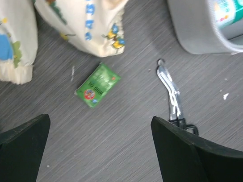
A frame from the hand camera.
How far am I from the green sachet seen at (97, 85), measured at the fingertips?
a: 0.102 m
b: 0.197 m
a: 0.102 m

